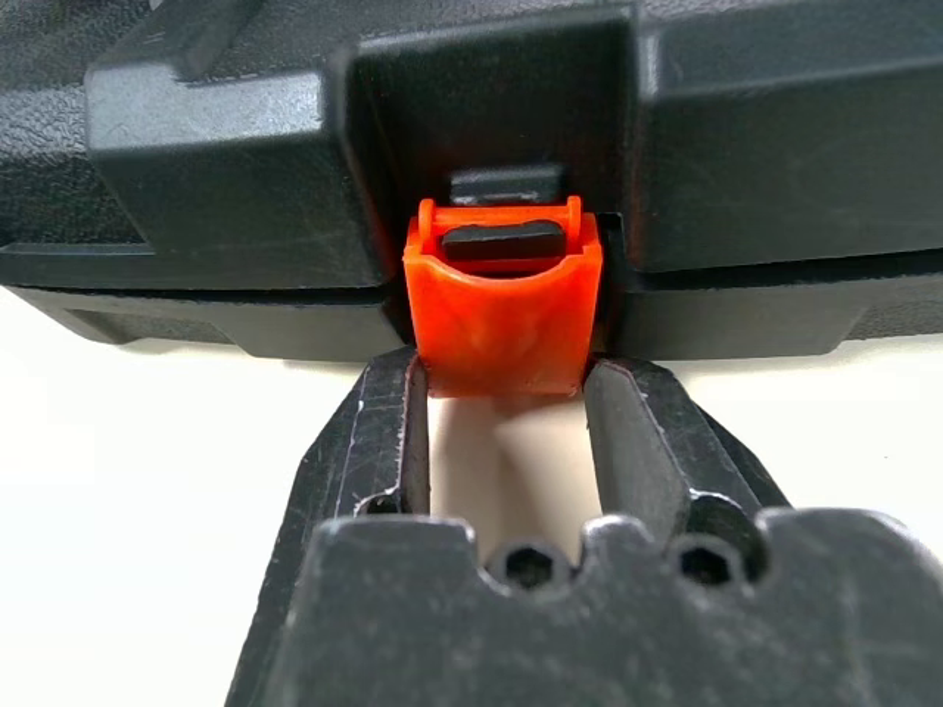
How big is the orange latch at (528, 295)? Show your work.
Real size ≈ 2.7 cm
Endpoints: (410, 297), (596, 294)
Apparent size = √((596 − 410)² + (297 − 294)²) = 186 px
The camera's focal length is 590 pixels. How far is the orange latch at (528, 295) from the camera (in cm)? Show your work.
Depth = focal length × real size ÷ apparent size = 590 × 2.7 ÷ 186 = 8.6 cm
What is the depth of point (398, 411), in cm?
7.8
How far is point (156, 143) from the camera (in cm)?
7.4
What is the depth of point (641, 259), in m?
0.075
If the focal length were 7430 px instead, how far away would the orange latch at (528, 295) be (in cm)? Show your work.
Depth = focal length × real size ÷ apparent size = 7430 × 2.7 ÷ 186 = 107.9 cm
